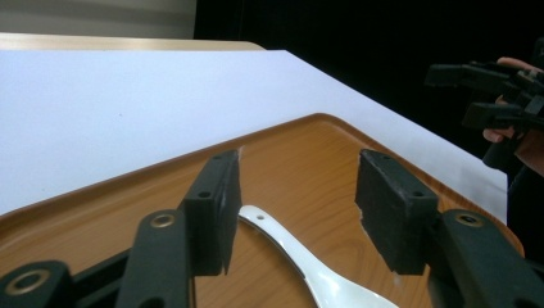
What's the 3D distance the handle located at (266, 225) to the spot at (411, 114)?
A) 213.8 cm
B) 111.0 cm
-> B
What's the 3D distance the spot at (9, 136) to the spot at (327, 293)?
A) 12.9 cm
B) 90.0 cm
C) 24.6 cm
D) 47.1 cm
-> C
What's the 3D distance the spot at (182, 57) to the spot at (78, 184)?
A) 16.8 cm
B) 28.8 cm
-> B
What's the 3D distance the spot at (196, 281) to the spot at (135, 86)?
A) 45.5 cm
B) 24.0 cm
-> B
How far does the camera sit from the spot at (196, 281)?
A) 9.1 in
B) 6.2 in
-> B
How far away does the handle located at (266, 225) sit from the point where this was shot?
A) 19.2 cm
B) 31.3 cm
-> A
